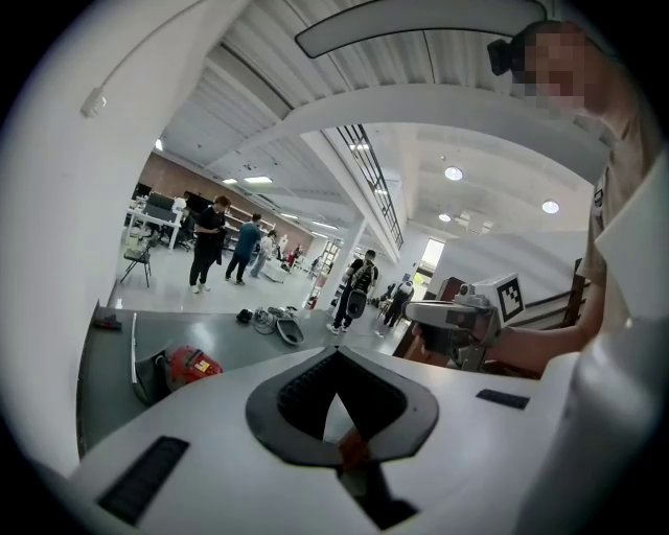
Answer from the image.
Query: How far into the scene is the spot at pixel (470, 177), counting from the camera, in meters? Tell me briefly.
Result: Somewhere near 3.95 meters.
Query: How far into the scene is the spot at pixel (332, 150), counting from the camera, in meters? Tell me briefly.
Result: Somewhere near 2.03 meters.
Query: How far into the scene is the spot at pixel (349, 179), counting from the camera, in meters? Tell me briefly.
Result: Somewhere near 2.59 meters.
